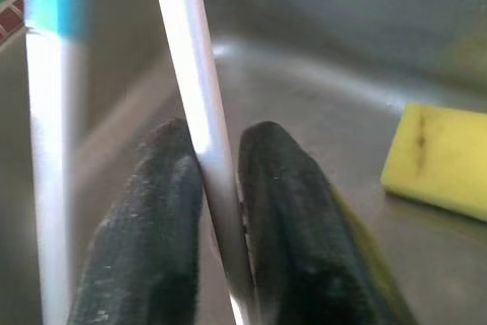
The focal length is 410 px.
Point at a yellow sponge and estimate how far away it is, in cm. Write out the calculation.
Pixel: (455, 163)
Edges: (447, 209), (461, 110)
Apparent span = √((461 − 447)² + (209 − 110)²) = 100 px
True span ≈ 6.7 cm
Depth = focal length × true span ÷ apparent span = 410 × 6.7 ÷ 100 = 27.5 cm
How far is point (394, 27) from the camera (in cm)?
26.1
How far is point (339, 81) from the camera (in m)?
0.331
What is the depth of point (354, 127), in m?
0.322
